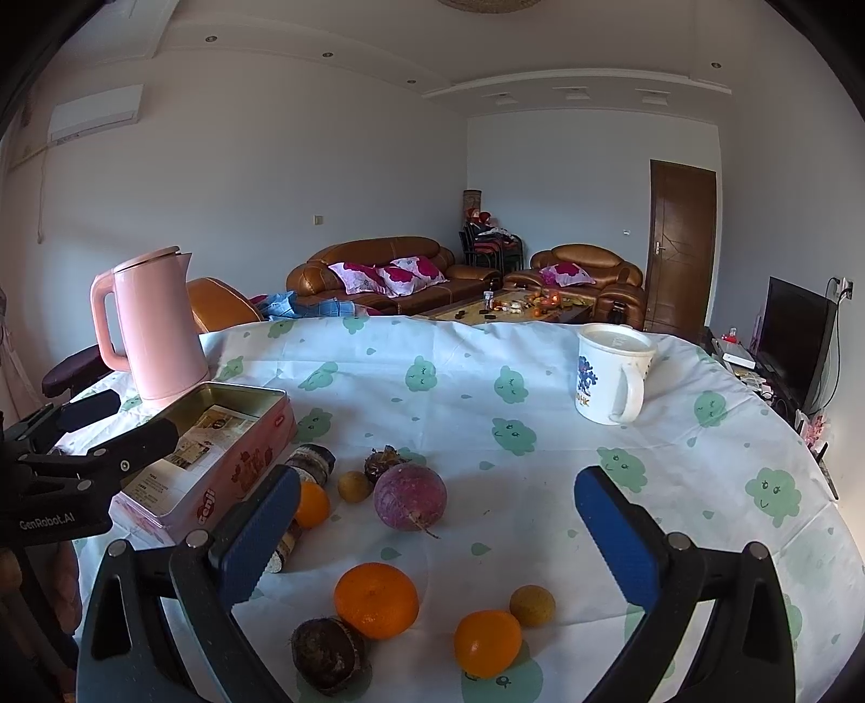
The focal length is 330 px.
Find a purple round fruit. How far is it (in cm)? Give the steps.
Pixel: (410, 496)
Edges: (374, 488), (445, 506)
Size in the image = sqrt((445 - 374)^2 + (506 - 488)^2) = 73 px
Real size ≈ 5.0 cm
Distance from the camera = focal length * real size / size in the image = 330 * 5.0 / 73 = 22.6 cm
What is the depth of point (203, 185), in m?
1.763
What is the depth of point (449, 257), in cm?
385.6
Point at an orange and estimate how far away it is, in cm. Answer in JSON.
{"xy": [373, 596], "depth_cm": 14.5}
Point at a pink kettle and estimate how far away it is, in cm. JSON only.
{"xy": [166, 362], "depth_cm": 37.3}
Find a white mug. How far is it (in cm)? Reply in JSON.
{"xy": [617, 355], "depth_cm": 30.7}
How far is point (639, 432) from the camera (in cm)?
32.4
